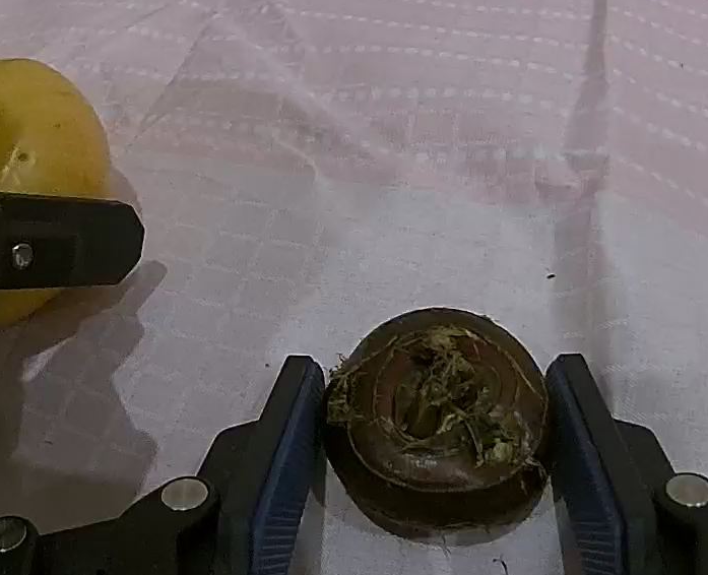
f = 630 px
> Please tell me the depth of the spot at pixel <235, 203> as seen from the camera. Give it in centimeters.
Maybe 16.2 cm.
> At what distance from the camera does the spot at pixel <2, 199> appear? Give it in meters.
I'd estimate 0.106 m.
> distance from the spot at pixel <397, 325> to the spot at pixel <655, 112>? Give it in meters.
0.108 m
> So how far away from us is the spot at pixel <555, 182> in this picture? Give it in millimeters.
The camera is 150 mm from the spot at pixel <555, 182>.
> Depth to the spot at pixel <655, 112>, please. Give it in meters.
Around 0.161 m.
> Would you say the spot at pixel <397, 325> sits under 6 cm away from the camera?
nope
